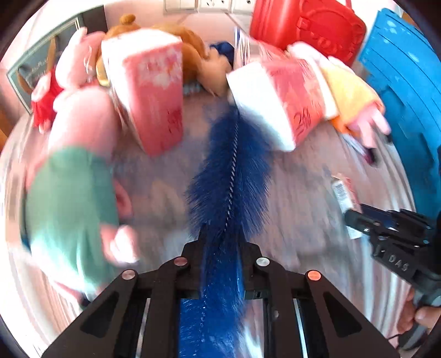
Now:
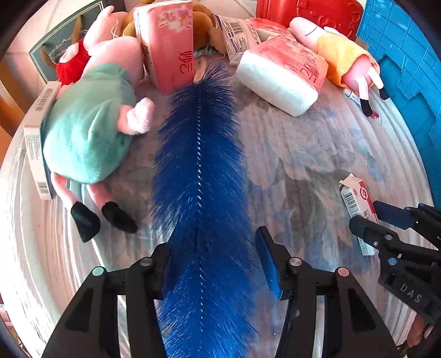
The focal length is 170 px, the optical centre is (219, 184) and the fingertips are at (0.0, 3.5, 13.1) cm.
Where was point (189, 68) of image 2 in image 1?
[179, 129]
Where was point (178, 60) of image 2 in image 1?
[166, 122]
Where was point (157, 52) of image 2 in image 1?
[136, 117]
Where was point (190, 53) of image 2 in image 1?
[180, 112]
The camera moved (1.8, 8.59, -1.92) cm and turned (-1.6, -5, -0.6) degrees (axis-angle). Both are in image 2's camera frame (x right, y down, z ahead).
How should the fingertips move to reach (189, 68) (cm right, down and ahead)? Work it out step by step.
Match in image 1: (179, 129)
Lens distortion: too large to triangulate
Depth: about 15.9 cm
Right of the camera: about -3.5 cm
Down from the camera: about -13.3 cm
From the fingertips = (right, down, depth) - fingertips = (-3.5, -13.3, 15.9) - (0.0, 3.5, 13.1) = (-3.5, -16.8, 2.8) cm
Would closing now pinch that exact spot? no
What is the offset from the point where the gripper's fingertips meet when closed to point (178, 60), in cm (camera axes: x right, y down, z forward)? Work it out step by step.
Match in image 1: (166, 122)
Lens distortion: too large to triangulate
Depth: about 14.2 cm
Right of the camera: about -4.4 cm
Down from the camera: about -13.3 cm
From the fingertips = (right, down, depth) - fingertips = (-4.4, -13.3, 14.2) - (0.0, 3.5, 13.1) = (-4.4, -16.8, 1.1) cm
Would closing now pinch that exact spot? no
